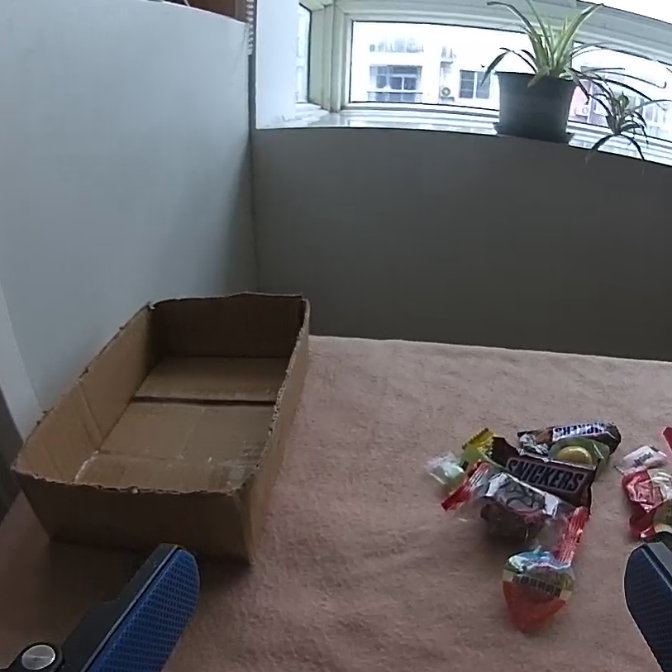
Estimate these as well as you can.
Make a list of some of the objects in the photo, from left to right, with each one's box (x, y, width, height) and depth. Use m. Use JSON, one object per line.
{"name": "cardboard box", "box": [13, 293, 295, 268], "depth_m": 0.378}
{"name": "snickers candy bar", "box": [492, 437, 105, 70], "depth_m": 0.331}
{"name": "red snack package", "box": [502, 508, 87, 124], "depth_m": 0.263}
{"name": "snickers candy bar", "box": [518, 422, 103, 30], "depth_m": 0.383}

